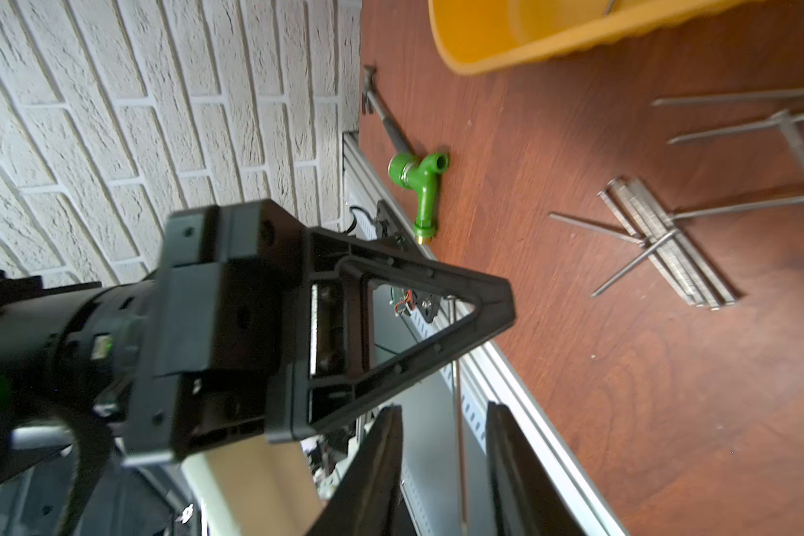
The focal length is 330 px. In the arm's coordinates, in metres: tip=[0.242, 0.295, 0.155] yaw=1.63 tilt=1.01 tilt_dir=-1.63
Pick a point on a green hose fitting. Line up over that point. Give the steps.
Green hose fitting: pixel (415, 174)
Where the gripper would land: (686, 289)
Error right in the picture ≈ -0.262 m
Error up in the picture ≈ 0.016 m
Picture right, in the arm's axes = (cos(yaw), sin(yaw)) = (cos(1.63), sin(1.63)) = (-0.059, 0.998)
Picture up, in the arm's axes = (-sin(yaw), cos(yaw)) = (-0.998, -0.059)
Move = error right · picture right + error up · picture up = -0.262 · (-0.059, 0.998) + 0.016 · (-0.998, -0.059) = (-0.001, -0.262) m
New position = tip + move = (0.242, 0.295) + (-0.001, -0.262) = (0.241, 0.033) m
Length of the move = √((-0.001)² + (-0.262)²) = 0.262 m
Already lined up (within 0.02 m)? 0.262 ≥ 0.02, so no
